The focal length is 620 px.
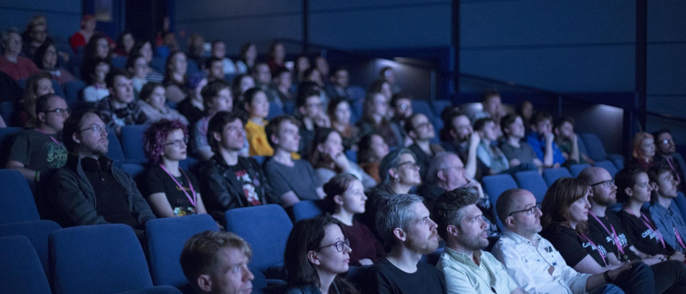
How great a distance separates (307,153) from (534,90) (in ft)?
10.1

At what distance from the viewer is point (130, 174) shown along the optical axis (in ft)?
9.82

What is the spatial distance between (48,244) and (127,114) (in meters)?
2.22

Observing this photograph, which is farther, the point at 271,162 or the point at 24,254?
the point at 271,162

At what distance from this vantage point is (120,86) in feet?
13.0

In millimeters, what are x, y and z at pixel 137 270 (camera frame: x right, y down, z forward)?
(-676, 405, 2023)

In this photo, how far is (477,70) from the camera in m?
6.52

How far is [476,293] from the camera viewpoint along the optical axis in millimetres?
2209

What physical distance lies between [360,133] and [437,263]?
8.07 feet

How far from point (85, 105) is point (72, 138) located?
1456 millimetres

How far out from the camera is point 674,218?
12.2 feet

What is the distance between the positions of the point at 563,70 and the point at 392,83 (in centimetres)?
173

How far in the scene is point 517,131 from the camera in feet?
16.2

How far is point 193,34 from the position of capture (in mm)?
6934

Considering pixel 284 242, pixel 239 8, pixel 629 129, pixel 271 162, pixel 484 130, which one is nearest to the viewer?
pixel 284 242

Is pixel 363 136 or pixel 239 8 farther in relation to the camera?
pixel 239 8

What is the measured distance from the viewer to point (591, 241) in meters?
2.94

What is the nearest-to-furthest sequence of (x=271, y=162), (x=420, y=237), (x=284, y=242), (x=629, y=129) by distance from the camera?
1. (x=420, y=237)
2. (x=284, y=242)
3. (x=271, y=162)
4. (x=629, y=129)

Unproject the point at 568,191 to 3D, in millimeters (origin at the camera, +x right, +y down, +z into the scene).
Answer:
(1053, 206, 2869)

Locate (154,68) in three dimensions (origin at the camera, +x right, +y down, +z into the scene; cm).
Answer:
(-179, -74, 582)

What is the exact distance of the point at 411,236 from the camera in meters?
2.11

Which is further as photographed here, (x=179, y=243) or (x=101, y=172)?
(x=101, y=172)

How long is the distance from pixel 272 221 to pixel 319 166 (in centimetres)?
113
